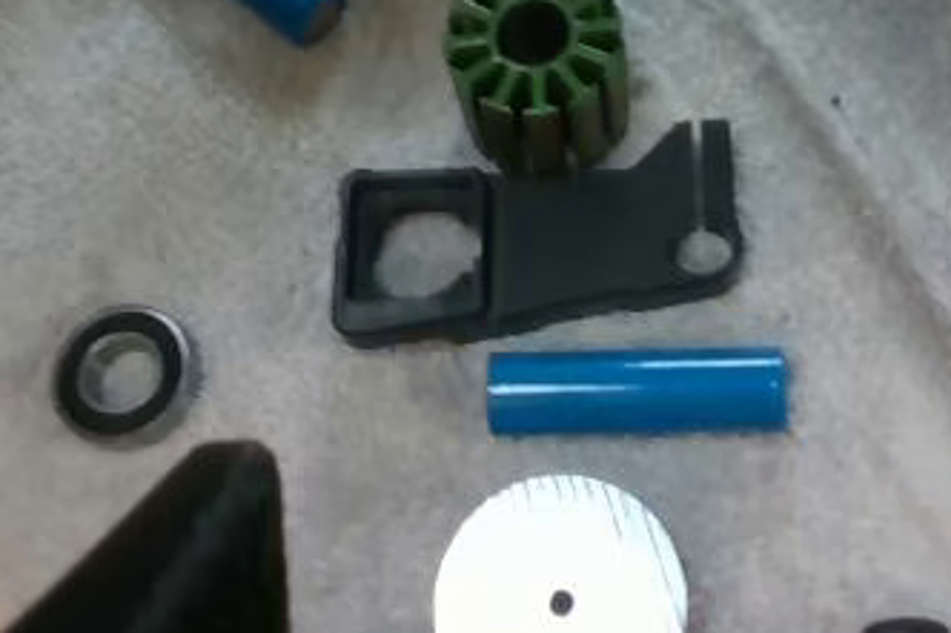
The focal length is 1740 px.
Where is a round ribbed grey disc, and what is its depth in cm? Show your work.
Location: (562, 582)
Opposite edges: (436, 597), (686, 597)
Span in pixels = 686 - 436 = 250 px
Physical span ≈ 4.9 cm
Distance = focal length * physical span / span in pixels = 1740 * 4.9 / 250 = 34.1 cm
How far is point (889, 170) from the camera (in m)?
0.401
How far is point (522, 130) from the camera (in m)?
0.382
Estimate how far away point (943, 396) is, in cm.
37.8
